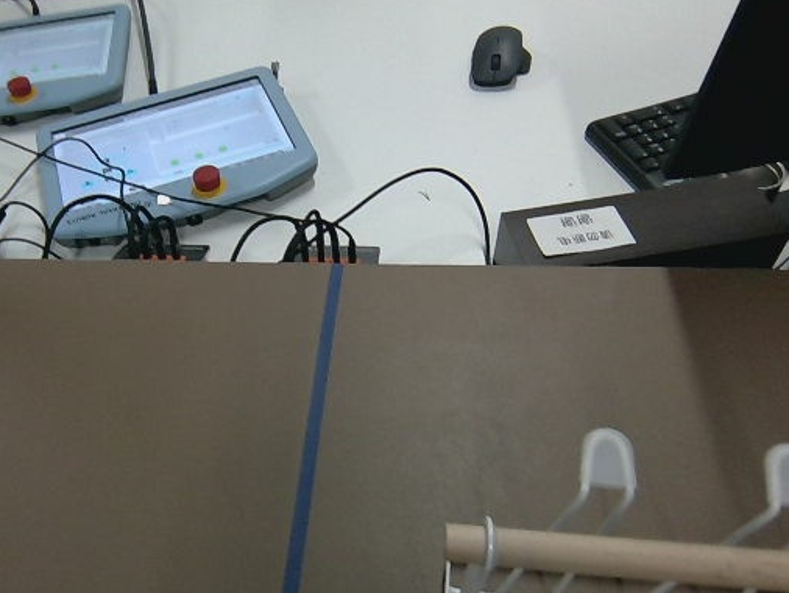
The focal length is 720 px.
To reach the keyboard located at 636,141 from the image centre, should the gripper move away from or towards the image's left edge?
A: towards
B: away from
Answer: B
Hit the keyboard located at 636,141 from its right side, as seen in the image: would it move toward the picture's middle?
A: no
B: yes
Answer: B
